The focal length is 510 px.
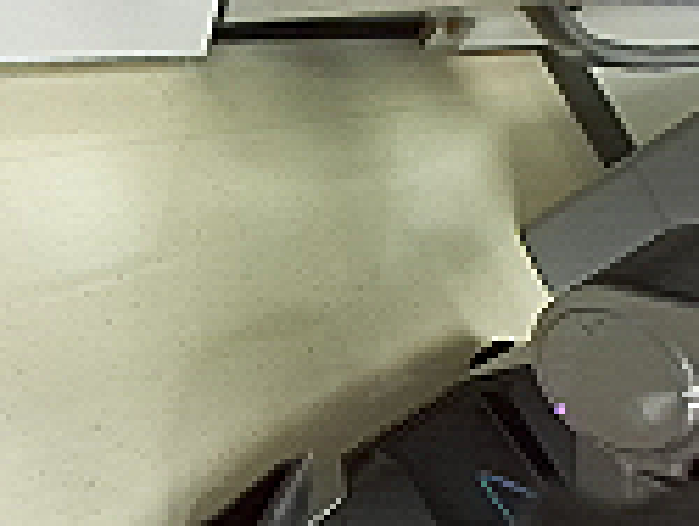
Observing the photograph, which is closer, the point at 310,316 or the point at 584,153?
the point at 310,316

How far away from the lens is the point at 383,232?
105.6cm

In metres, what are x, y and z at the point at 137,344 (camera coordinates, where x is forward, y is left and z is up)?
(0.787, 0.317, -0.122)

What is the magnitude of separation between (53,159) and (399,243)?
628 millimetres

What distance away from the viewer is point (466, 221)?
117.4cm

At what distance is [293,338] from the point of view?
2.918 feet

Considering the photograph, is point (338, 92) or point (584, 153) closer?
point (338, 92)

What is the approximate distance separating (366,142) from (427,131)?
19.3 cm

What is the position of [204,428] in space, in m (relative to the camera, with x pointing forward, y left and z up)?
(0.780, 0.217, -0.248)

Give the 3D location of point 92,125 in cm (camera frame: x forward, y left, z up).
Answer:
(88.4, 42.9, 23.0)

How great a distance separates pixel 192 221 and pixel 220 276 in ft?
0.36

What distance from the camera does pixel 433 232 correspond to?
111.7 cm

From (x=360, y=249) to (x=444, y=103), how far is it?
0.53 meters

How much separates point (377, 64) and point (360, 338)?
698 millimetres

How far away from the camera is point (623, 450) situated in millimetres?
319

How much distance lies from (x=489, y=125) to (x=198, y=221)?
0.83 metres

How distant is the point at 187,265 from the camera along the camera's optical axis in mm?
862

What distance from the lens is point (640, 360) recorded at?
0.30 metres

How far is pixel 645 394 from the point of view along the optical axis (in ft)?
0.98

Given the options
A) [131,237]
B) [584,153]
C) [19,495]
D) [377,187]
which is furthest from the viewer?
[584,153]

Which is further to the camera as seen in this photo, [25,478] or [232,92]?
[232,92]

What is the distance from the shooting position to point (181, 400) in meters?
0.78

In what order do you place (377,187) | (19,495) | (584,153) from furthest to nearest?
(584,153) > (377,187) > (19,495)
